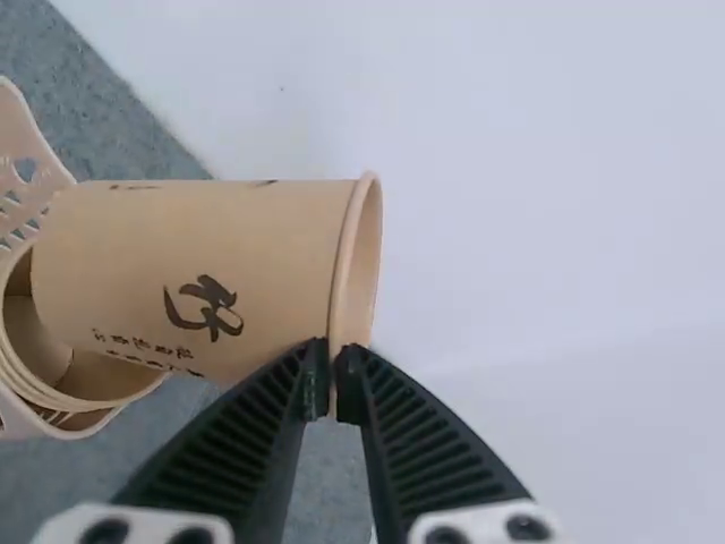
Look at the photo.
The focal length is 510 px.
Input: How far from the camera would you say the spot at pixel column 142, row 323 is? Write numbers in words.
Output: fifteen centimetres
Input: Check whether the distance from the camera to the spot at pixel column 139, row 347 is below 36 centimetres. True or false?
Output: true
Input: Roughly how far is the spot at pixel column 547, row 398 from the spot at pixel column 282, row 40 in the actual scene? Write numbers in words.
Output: forty-seven centimetres
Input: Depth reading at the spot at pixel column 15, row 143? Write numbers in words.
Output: twenty-three centimetres
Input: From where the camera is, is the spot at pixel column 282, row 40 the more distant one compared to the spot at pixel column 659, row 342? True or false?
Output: false
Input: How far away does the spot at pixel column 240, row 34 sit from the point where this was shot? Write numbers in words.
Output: forty-one centimetres
